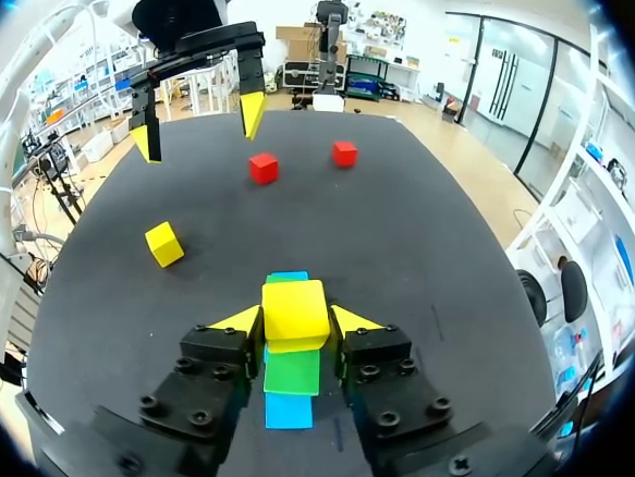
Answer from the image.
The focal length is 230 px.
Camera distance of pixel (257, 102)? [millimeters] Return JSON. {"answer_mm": 152}
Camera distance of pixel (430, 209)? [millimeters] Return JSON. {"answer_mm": 312}
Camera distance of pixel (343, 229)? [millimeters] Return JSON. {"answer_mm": 269}
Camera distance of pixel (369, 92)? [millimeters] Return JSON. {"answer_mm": 3306}
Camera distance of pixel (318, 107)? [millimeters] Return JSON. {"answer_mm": 2036}
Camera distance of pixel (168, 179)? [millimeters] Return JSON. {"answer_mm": 301}
